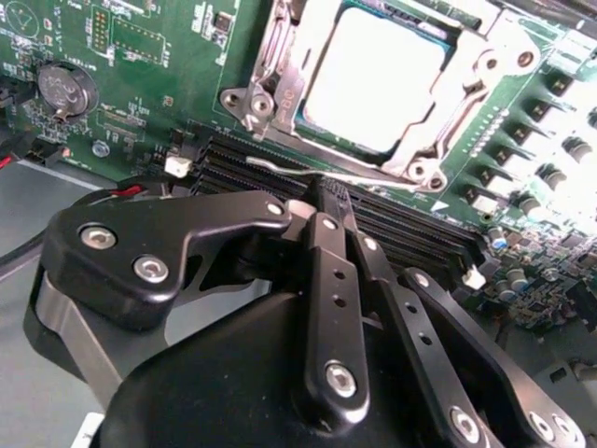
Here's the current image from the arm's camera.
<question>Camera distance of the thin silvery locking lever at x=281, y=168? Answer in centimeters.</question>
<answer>16.3 cm from the camera.</answer>
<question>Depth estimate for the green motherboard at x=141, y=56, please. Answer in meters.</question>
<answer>0.143 m or so.</answer>
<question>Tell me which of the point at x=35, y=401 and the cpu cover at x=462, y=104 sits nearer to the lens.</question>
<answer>Going with the point at x=35, y=401.</answer>
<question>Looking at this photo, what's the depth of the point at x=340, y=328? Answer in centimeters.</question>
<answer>That's 7.5 cm.</answer>
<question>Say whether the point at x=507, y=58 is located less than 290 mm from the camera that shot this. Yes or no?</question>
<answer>Yes</answer>
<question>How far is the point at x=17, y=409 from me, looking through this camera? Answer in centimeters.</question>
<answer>The point at x=17, y=409 sits about 10.4 cm away.</answer>
